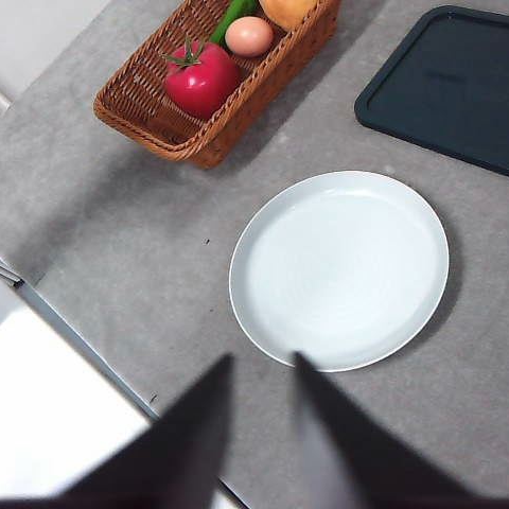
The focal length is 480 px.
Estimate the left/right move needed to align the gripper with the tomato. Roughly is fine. 6 centimeters left
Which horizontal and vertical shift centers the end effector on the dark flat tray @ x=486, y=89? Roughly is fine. 21 centimeters right, then 5 centimeters up
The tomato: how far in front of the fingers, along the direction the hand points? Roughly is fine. about 42 centimeters
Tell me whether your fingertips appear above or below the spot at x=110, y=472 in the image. above
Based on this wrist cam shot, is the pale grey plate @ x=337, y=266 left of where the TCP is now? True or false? false
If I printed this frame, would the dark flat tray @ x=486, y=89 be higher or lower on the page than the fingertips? higher
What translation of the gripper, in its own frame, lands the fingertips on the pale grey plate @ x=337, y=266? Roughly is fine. 7 centimeters right, then 9 centimeters down, then 28 centimeters forward
